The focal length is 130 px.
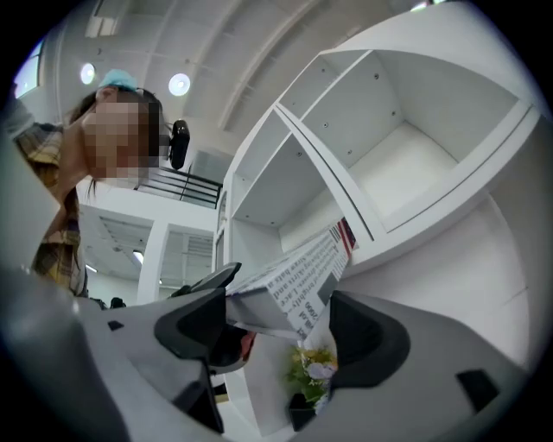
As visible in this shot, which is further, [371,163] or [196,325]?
[371,163]

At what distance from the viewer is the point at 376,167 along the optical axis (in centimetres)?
31.9

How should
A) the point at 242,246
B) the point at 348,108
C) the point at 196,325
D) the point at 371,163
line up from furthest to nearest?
the point at 242,246
the point at 371,163
the point at 348,108
the point at 196,325

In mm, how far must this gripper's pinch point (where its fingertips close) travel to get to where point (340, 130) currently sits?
381

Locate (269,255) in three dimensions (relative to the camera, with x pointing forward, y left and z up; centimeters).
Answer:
(52.1, 3.0, -13.5)

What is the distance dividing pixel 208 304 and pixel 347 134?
432mm

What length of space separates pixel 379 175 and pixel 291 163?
0.862ft

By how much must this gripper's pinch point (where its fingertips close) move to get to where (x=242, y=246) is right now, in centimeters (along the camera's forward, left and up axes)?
(36.9, 12.1, -3.9)

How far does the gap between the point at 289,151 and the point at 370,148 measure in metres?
0.26

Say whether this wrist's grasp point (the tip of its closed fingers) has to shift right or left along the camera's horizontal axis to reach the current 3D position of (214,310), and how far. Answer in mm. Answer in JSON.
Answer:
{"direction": "left", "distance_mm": 38}

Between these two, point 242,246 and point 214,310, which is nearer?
point 214,310

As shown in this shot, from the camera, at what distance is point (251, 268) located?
0.45 m

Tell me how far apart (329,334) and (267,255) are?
358 mm

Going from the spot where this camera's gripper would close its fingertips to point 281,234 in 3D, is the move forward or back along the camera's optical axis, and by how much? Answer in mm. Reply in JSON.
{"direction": "forward", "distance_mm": 497}

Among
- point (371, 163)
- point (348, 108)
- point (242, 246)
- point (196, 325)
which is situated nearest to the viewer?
point (196, 325)

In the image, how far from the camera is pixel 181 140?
0.758 feet

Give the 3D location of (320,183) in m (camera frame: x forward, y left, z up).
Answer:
(0.427, -0.150, 0.133)

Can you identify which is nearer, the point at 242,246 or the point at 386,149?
the point at 386,149

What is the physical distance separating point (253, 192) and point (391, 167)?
429 mm

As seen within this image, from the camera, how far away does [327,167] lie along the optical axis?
0.19 meters

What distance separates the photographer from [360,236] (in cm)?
13.5

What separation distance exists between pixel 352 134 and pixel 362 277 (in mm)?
394

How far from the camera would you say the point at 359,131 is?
0.28 metres

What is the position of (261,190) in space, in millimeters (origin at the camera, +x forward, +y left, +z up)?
(423, 50, 105)

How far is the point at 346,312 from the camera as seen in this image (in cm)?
7.1

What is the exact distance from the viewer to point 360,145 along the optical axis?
31.6cm

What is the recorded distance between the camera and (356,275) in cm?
32.1
